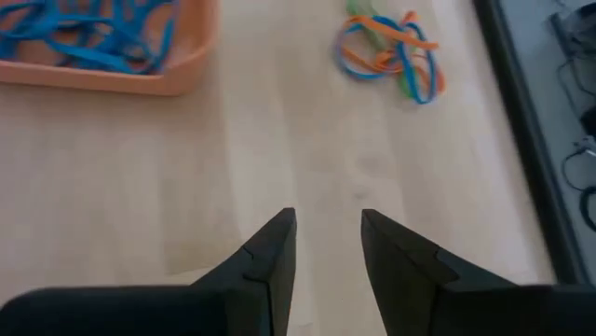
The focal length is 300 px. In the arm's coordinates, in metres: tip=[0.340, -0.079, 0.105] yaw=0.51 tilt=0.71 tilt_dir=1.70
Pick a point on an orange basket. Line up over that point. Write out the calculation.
Orange basket: pixel (33, 71)
Going straight down, the gripper lands at: (264, 241)
Offset right in the picture ≈ -0.136 m
Offset up in the picture ≈ 0.083 m
Picture right, in the arm's axes = (cos(yaw), sin(yaw)) = (cos(0.51), sin(0.51)) = (0.873, 0.488)
Picture up, in the arm's axes = (-sin(yaw), cos(yaw)) = (-0.488, 0.873)
Move = offset right * picture right + offset up * picture up = -0.136 * (0.873, 0.488) + 0.083 * (-0.488, 0.873) = (-0.159, 0.006) m
New position = tip + move = (0.340, -0.079) + (-0.159, 0.006) = (0.181, -0.073) m
Length of the move = sqrt((-0.159)^2 + 0.006^2) = 0.159 m
Already lined up (within 0.02 m)? 0.159 >= 0.02, so no
